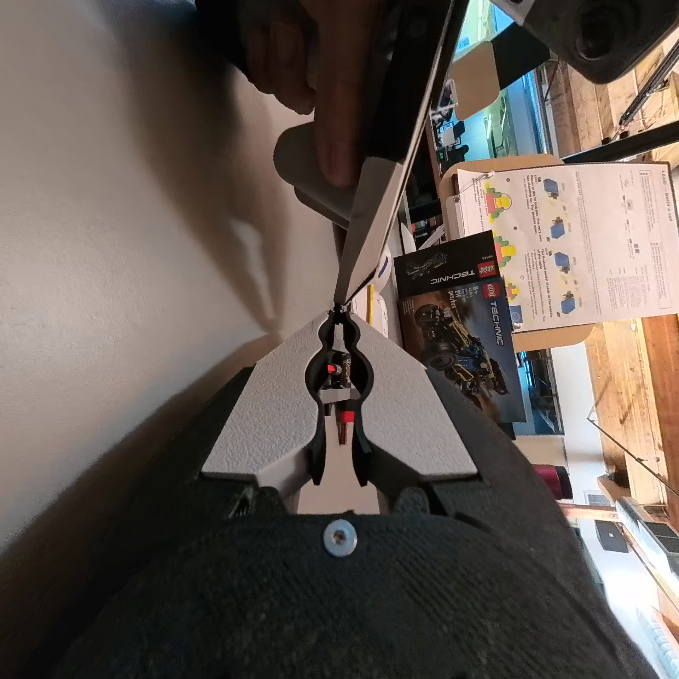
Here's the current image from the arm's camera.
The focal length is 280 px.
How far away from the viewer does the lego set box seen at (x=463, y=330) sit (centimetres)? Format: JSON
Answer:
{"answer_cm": 39.5}
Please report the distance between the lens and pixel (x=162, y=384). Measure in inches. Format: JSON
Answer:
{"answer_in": 3.8}
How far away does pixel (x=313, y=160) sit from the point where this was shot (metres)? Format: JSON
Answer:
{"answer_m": 0.124}
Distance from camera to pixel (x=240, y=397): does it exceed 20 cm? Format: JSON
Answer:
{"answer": false}
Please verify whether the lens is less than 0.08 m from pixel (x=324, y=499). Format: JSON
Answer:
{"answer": false}
